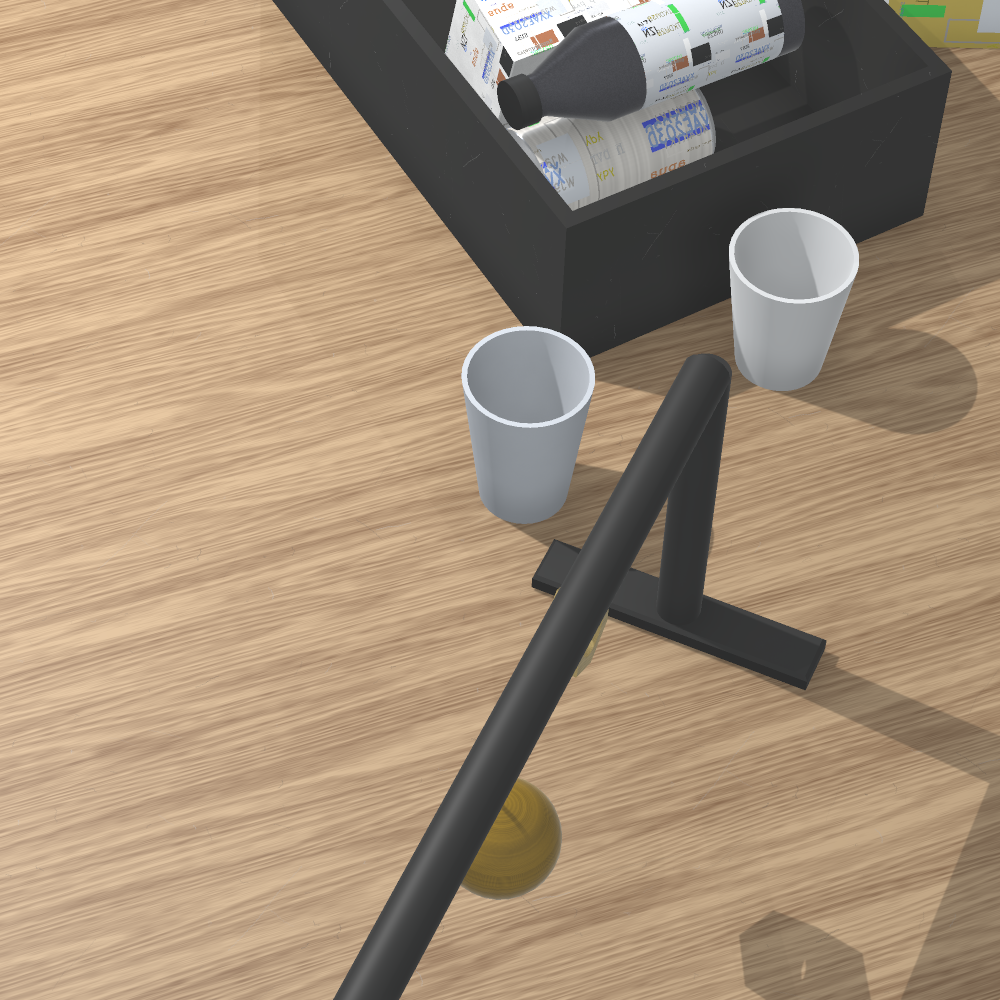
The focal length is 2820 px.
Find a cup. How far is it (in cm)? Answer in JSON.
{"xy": [788, 270], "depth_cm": 163.5}
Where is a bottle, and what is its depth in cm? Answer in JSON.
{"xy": [650, 57], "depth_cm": 163.7}
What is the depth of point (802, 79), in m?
1.775
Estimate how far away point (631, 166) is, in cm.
168.0
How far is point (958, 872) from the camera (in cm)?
144.1
